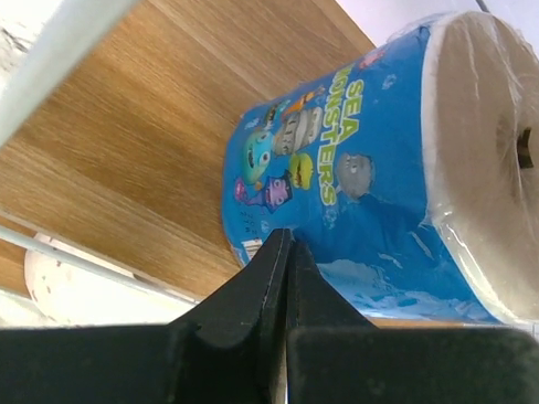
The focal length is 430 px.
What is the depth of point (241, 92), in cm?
19.9
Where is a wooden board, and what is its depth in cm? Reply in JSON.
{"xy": [113, 170], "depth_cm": 15.4}
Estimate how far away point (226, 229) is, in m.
0.180
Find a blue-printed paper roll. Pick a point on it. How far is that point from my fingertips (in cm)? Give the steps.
Where the fingertips would meet: at (290, 253), depth ≈ 14.9 cm
Blue-printed paper roll: at (414, 162), depth ≈ 11.5 cm
Ahead = object depth - fingertip depth = 11.5 - 14.9 = -3.4 cm
Right of the fingertips ≈ 3.4 cm
Down from the fingertips ≈ -2.8 cm
Distance = sqrt(ahead^2 + right^2 + down^2) = sqrt((-3.4)^2 + 3.4^2 + (-2.8)^2) = 5.6 cm
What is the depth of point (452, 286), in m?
0.120
